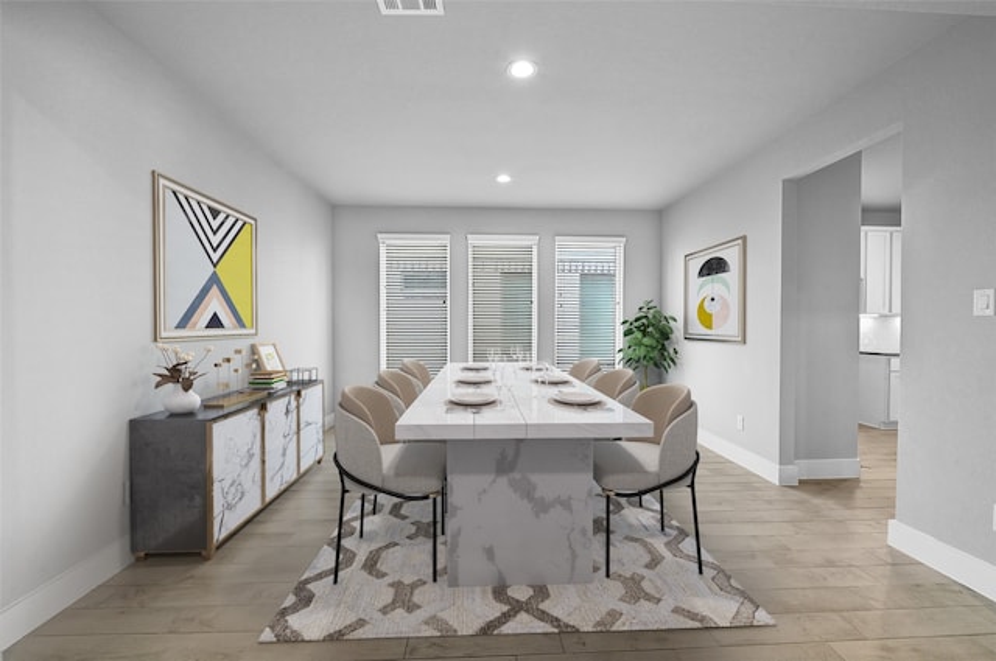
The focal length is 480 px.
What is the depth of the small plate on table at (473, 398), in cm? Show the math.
Opposite edges: (448, 398), (498, 398)
Actual span ≈ 23.9 cm
Span in the image = 498 - 448 = 50 px
Depth = focal length * actual span / span in the image = 480 * 23.9 / 50 = 229.4 cm
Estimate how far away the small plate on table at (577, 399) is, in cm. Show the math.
Opposite edges: (552, 397), (602, 401)
Actual span ≈ 24.7 cm
Span in the image = sqrt((602 - 552)^2 + (401 - 397)^2) = 50 px
Depth = focal length * actual span / span in the image = 480 * 24.7 / 50 = 237.1 cm
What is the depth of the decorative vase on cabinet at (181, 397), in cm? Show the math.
Opposite edges: (162, 399), (201, 399)
Actual span ≈ 20.7 cm
Span in the image = 201 - 162 = 39 px
Depth = focal length * actual span / span in the image = 480 * 20.7 / 39 = 254.8 cm
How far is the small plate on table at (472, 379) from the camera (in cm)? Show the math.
Opposite edges: (456, 378), (493, 378)
Actual span ≈ 24.4 cm
Span in the image = 493 - 456 = 37 px
Depth = focal length * actual span / span in the image = 480 * 24.4 / 37 = 316.5 cm
